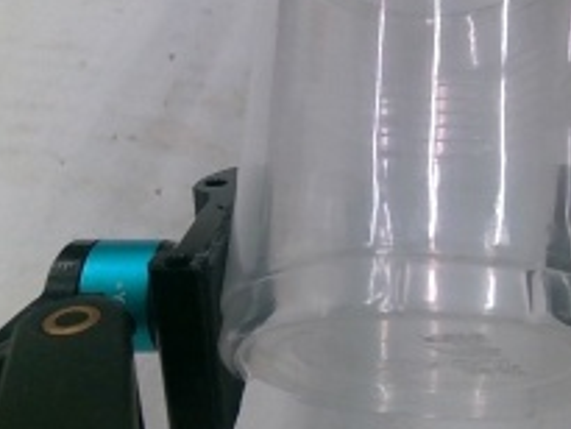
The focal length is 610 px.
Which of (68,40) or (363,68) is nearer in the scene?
(363,68)

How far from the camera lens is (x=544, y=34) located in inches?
2.96

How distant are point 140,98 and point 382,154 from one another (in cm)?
19.0

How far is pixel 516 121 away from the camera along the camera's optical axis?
7.2 centimetres

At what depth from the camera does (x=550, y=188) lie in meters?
0.07

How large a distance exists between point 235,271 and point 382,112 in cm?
3.0

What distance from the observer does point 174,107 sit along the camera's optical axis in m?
0.25

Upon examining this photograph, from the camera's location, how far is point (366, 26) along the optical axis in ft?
0.26

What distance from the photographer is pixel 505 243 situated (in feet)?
0.23

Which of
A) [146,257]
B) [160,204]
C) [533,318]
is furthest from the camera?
[160,204]

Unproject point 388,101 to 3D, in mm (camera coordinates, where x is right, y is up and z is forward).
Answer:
(13, 14, 77)

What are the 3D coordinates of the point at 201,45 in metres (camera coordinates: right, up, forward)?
(-0.035, 0.073, 0.265)

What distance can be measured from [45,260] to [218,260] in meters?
0.14

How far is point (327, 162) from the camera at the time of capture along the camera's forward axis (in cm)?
7.9

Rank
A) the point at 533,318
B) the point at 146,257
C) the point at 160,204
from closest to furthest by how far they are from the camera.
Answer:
the point at 533,318, the point at 146,257, the point at 160,204

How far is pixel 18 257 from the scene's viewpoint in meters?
0.21

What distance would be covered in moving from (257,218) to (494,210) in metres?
0.03

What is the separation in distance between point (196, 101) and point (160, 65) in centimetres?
2.6

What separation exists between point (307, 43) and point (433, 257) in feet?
0.12

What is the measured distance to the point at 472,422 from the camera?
7.06 inches

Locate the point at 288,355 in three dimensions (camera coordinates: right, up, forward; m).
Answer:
(0.001, -0.019, 0.084)

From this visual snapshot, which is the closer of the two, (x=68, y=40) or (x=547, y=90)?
(x=547, y=90)

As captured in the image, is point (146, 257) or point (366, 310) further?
point (146, 257)
